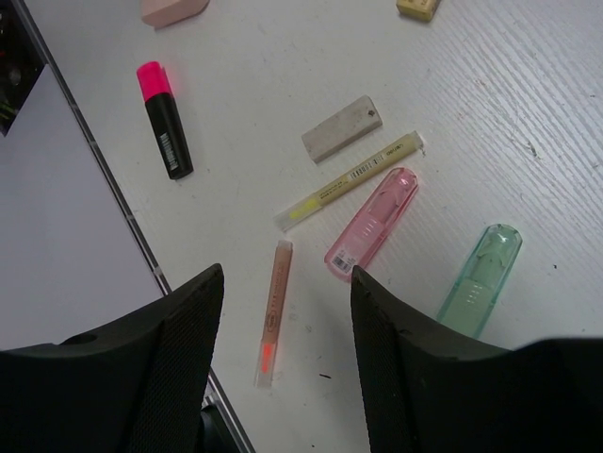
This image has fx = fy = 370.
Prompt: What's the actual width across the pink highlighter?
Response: 2.4 cm

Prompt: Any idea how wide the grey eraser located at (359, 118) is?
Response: 2.3 cm

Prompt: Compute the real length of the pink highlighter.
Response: 8.5 cm

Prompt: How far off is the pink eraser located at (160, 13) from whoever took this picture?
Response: 31.2 cm

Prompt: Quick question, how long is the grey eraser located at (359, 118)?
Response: 5.4 cm

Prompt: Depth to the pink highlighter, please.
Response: 24.6 cm

